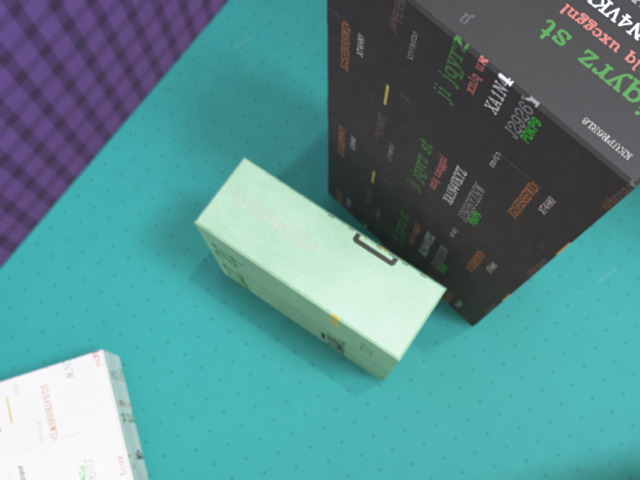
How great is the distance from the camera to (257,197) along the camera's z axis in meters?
0.248

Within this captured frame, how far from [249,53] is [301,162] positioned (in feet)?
0.201

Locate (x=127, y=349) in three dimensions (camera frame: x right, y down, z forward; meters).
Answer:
(-0.082, 0.046, 0.309)

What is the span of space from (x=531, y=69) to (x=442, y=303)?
0.568 ft

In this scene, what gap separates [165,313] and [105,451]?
0.064 meters

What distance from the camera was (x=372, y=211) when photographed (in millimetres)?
295

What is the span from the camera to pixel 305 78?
343 mm

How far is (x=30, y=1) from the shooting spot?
0.689 metres

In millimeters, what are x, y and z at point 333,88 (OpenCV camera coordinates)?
(4, -47, 228)

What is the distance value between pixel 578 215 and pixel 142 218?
0.208 meters

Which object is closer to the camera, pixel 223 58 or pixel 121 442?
pixel 121 442

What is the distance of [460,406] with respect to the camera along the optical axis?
0.301m

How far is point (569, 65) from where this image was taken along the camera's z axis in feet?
0.498

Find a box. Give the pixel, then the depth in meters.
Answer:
[317, 269], 0.240 meters

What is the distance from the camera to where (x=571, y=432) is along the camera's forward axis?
0.975ft

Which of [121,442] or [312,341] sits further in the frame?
[312,341]

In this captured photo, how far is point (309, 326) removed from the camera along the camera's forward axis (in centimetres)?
29.5

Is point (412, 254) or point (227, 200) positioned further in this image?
point (412, 254)
